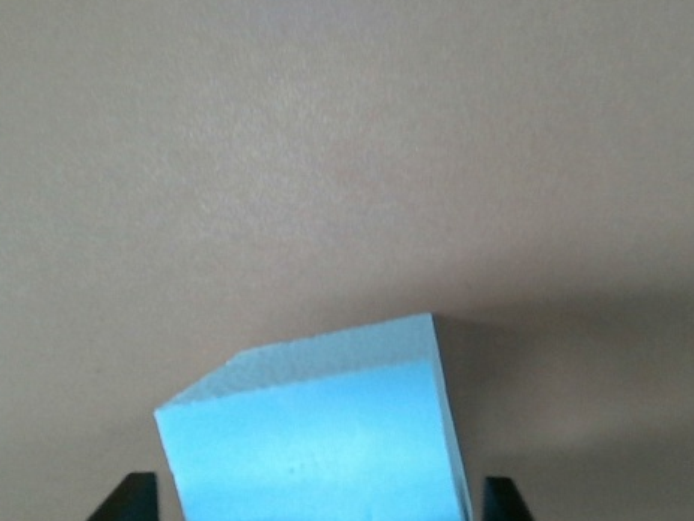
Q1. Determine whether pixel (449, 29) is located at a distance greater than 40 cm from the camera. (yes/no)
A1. no

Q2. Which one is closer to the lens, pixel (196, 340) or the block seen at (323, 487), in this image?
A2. the block seen at (323, 487)

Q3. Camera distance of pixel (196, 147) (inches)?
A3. 7.2 in

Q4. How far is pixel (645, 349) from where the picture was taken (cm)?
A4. 16.6 cm

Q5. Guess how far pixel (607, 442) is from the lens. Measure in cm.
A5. 16.8 cm

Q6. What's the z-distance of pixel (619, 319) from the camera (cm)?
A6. 16.6 cm

